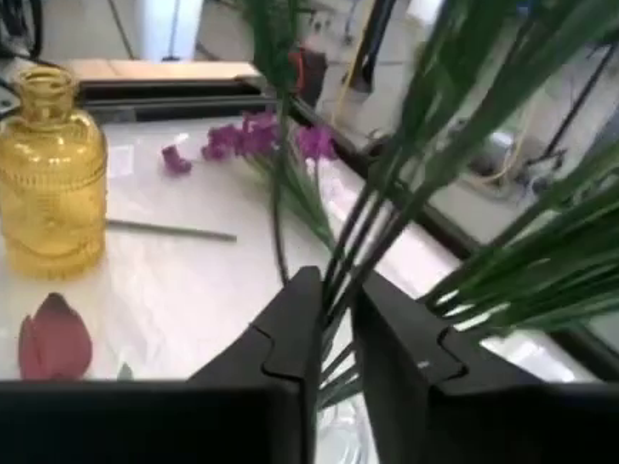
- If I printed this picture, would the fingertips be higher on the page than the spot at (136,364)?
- yes
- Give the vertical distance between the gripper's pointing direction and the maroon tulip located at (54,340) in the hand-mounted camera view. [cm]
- down 9.0 cm
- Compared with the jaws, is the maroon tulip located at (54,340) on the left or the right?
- left
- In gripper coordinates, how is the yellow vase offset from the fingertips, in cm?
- left 15.0 cm, up 0.0 cm, forward 15.9 cm
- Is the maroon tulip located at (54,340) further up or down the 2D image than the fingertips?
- down
